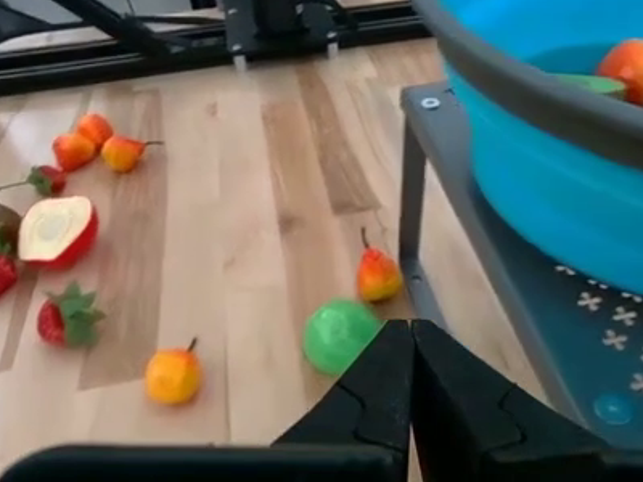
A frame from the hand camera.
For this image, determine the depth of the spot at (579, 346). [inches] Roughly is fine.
Looks like 6 in.

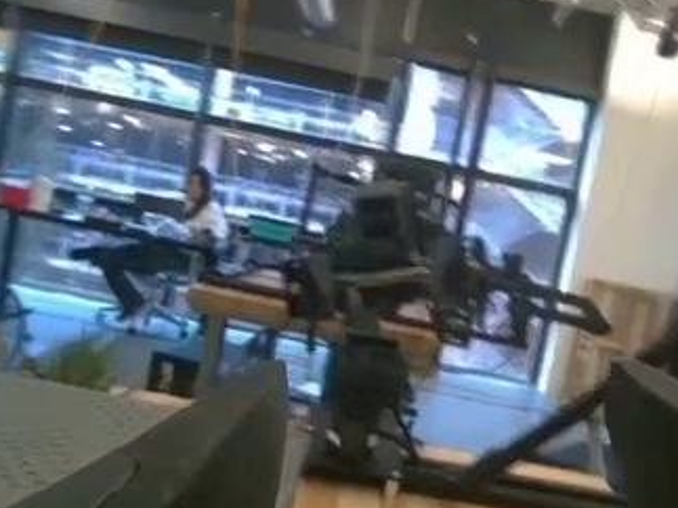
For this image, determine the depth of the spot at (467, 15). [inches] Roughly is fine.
Looks like 166 in.

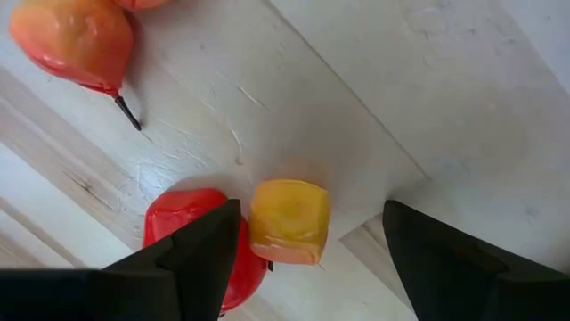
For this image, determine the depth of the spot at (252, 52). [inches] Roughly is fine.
Looks like 4 in.

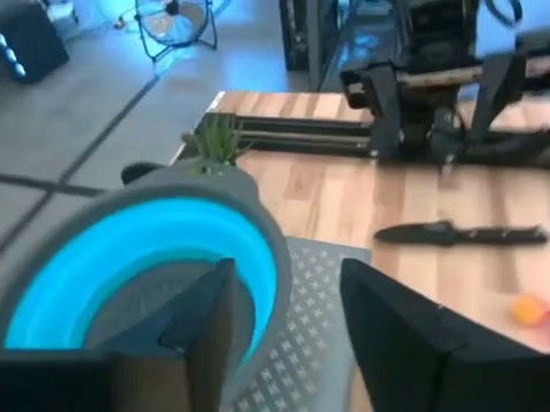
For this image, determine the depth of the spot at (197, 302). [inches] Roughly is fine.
Looks like 3 in.

